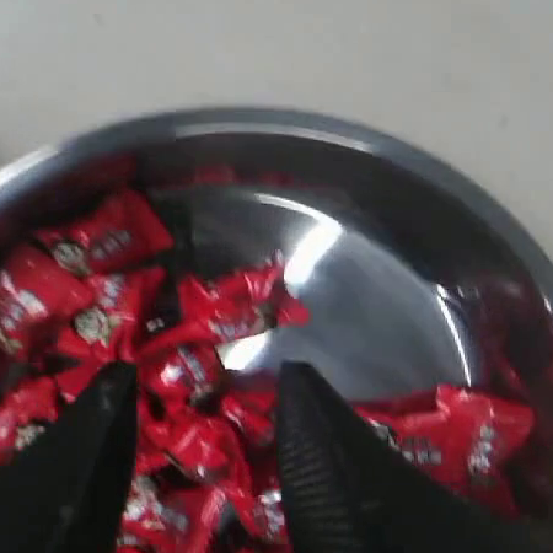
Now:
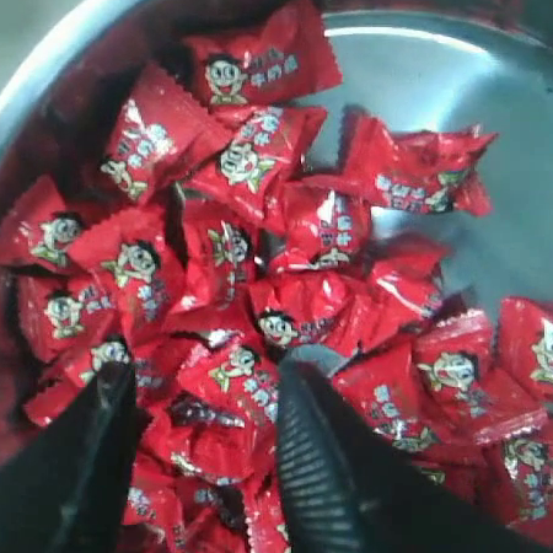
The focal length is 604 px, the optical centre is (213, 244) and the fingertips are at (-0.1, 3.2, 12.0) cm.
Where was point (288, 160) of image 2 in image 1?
[132, 317]
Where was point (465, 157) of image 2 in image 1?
[268, 288]
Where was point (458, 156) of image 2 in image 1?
[263, 289]
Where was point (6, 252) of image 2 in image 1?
out of view
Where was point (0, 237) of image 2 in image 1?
out of view
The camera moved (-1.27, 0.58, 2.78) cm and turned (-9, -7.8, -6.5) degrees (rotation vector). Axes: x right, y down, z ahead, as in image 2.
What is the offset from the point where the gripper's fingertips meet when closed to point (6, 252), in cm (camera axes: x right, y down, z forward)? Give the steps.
In image 1: out of view, so can't triangulate
Depth by eye ≈ 15.9 cm
Right of the camera = (x - centre x) * depth / focal length = (6 - 213) * 15.9 / 604 = -5.4 cm
Down from the camera = (y - centre y) * depth / focal length = (252 - 244) * 15.9 / 604 = 0.2 cm
Offset = (right, down, depth) - fingertips = (-5.4, 0.2, 15.9) - (-0.1, 3.2, 12.0) = (-5.3, -3.0, 3.9) cm
Between the fingers? no
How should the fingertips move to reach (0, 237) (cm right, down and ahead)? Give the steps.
In image 1: out of view, so can't triangulate
Depth by eye ≈ 15.8 cm
Right of the camera = (x - centre x) * depth / focal length = (0 - 213) * 15.8 / 604 = -5.6 cm
Down from the camera = (y - centre y) * depth / focal length = (237 - 244) * 15.8 / 604 = -0.2 cm
Offset = (right, down, depth) - fingertips = (-5.6, -0.2, 15.8) - (-0.1, 3.2, 12.0) = (-5.5, -3.4, 3.8) cm
Between the fingers? no
